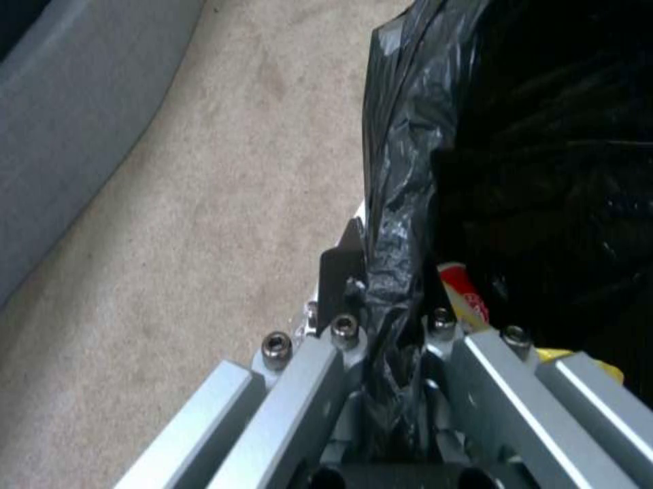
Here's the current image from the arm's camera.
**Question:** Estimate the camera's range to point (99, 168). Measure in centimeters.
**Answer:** approximately 56.8 centimeters

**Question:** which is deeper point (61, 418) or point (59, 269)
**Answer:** point (59, 269)

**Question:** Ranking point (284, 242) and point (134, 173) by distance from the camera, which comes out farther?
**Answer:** point (134, 173)

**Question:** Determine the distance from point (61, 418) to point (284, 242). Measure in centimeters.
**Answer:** approximately 34.4 centimeters

